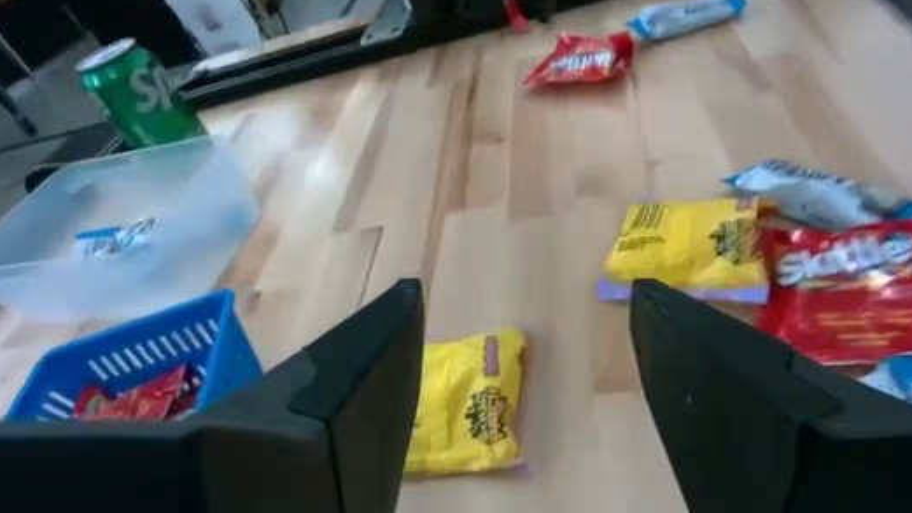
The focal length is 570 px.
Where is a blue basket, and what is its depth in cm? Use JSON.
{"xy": [189, 335], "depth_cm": 29.4}
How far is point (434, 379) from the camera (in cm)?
25.3
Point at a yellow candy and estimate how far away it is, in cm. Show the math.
Pixel: (463, 440)
Edges: (462, 471), (466, 338)
Size in pixels = √((466 - 462)² + (471 - 338)²) = 133 px
Physical size ≈ 5.6 cm
Distance from the camera = focal length × physical size / size in pixels = 570 × 5.6 / 133 = 24.0 cm
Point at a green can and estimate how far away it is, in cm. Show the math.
Pixel: (119, 72)
Edges: (111, 119), (166, 81)
Size in pixels = √((166 - 111)² + (119 - 81)²) = 67 px
Physical size ≈ 5.8 cm
Distance from the camera = focal length × physical size / size in pixels = 570 × 5.8 / 67 = 49.3 cm
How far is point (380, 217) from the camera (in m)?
0.394
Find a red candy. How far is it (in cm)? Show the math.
Pixel: (587, 58)
Edges: (544, 59), (633, 54)
Size in pixels = √((633 - 544)² + (59 - 54)²) = 89 px
Physical size ≈ 7.2 cm
Distance from the camera = focal length × physical size / size in pixels = 570 × 7.2 / 89 = 46.1 cm
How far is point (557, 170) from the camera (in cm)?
37.2
